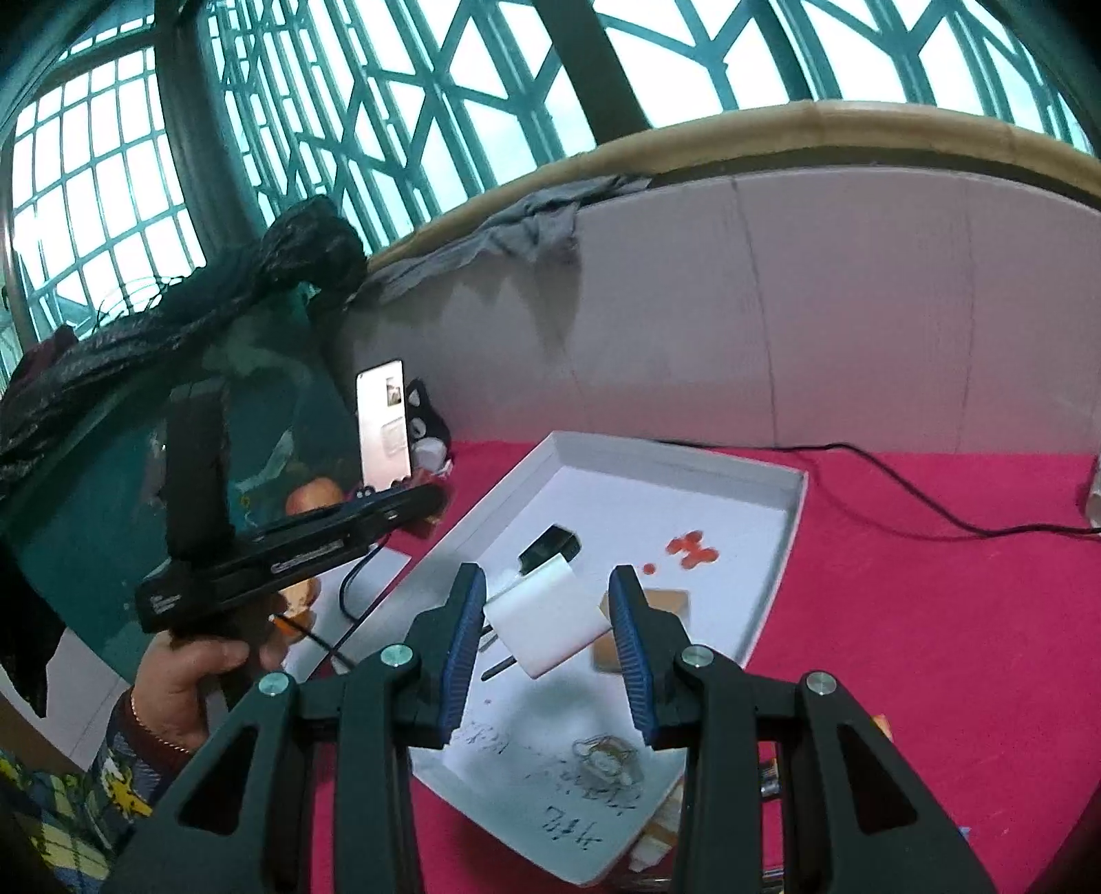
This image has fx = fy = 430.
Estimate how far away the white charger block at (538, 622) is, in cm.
11.4
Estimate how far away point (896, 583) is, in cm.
20.6
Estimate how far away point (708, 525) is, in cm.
31.7
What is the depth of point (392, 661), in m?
0.076
